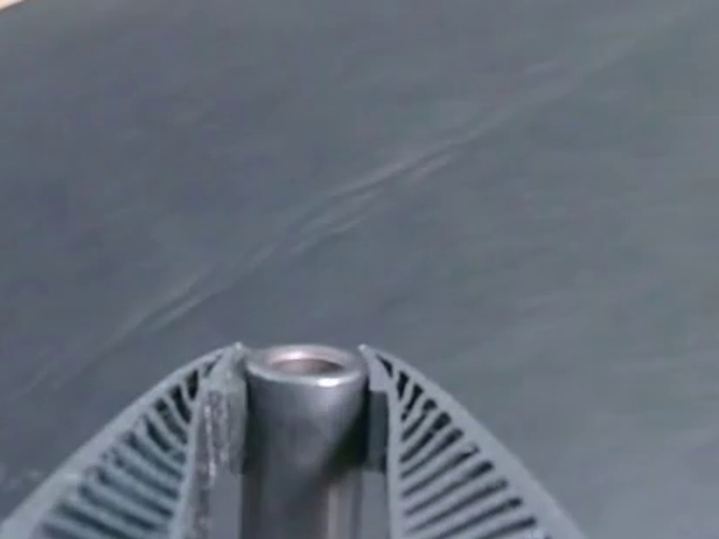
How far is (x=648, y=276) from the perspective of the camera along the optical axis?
324 millimetres

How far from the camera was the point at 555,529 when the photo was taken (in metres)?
0.09

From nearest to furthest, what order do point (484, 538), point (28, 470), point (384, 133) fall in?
point (484, 538), point (28, 470), point (384, 133)

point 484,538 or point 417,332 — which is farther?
point 417,332

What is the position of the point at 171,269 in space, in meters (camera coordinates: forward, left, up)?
(0.311, 0.074, 0.000)

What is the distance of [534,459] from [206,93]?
8.34 inches

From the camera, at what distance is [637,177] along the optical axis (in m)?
0.35

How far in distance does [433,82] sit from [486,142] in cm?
4.1

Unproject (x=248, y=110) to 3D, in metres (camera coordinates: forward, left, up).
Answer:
(0.356, 0.050, 0.072)

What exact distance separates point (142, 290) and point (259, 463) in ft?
0.64

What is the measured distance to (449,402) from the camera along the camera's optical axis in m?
0.12

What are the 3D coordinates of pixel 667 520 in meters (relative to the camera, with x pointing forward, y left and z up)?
(0.276, -0.103, -0.084)

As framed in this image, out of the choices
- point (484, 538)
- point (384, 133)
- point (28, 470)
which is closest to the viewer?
point (484, 538)

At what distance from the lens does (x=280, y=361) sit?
0.13 meters

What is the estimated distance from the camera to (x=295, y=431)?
0.400 ft

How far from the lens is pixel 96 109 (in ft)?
1.15

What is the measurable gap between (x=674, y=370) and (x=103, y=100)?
0.870 feet

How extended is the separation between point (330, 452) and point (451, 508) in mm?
31

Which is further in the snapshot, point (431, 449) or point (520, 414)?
point (520, 414)

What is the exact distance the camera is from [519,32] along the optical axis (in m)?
0.39

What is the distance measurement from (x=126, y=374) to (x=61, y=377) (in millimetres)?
23

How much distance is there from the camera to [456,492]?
0.324 ft

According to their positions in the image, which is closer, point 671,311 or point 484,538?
point 484,538
